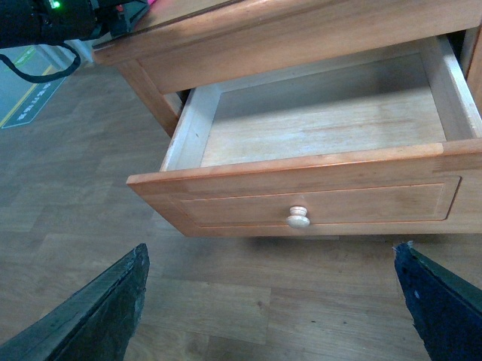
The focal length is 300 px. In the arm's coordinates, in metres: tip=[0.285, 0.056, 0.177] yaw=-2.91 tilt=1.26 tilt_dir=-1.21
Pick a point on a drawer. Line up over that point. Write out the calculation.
Drawer: pixel (302, 203)
Going straight down, the gripper lands: below the picture
Error right in the picture: about -0.006 m
Error up in the picture: about 0.143 m
Picture right, in the arm's axes = (cos(yaw), sin(yaw)) = (cos(-2.91), sin(-2.91)) = (-0.973, -0.230)
Picture up, in the arm's axes = (-sin(yaw), cos(yaw)) = (0.230, -0.973)
Move = error right * picture right + error up * picture up = -0.006 * (-0.973, -0.230) + 0.143 * (0.230, -0.973) = (0.039, -0.138) m
Goal = tip + move = (0.285, 0.056) + (0.039, -0.138) = (0.324, -0.082) m
Distance to move = sqrt(0.039^2 + (-0.138)^2) = 0.143 m
Lined up to begin with (within 0.02 m)? 0.143 >= 0.02, so no
